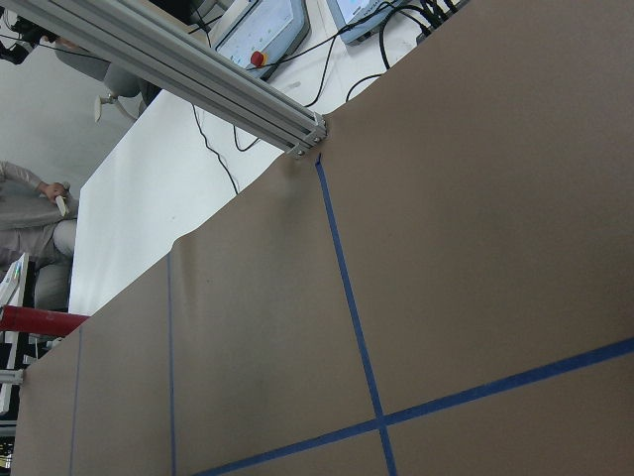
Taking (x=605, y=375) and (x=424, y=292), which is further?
(x=424, y=292)

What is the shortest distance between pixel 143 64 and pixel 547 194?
42.3cm

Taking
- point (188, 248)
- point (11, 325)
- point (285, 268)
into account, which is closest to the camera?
point (285, 268)

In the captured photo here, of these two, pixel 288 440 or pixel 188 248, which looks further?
pixel 188 248

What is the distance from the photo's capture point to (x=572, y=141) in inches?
15.96

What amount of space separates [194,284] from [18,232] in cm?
202.6

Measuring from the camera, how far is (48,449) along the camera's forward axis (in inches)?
41.55

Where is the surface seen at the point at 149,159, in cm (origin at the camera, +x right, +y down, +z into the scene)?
(-48.9, -22.4, 132.5)

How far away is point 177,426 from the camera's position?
718 millimetres

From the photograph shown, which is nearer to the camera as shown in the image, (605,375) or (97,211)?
(605,375)

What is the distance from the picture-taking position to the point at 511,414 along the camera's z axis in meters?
0.384

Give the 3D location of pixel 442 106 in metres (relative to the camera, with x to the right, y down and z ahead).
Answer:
(0.139, -0.146, 0.514)

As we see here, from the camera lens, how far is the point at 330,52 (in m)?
0.852

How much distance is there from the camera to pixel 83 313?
1.373m

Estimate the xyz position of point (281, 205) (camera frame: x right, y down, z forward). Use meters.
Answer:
(-0.053, -0.045, 0.669)

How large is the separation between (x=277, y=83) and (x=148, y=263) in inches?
22.10

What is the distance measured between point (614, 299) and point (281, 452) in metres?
0.399

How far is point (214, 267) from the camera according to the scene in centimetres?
75.6

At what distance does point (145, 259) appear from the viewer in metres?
1.179

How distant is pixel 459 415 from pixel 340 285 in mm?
200

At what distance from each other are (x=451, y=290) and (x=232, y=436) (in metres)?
0.373

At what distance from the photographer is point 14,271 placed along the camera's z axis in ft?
6.908

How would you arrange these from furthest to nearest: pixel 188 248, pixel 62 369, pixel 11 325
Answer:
pixel 11 325
pixel 62 369
pixel 188 248
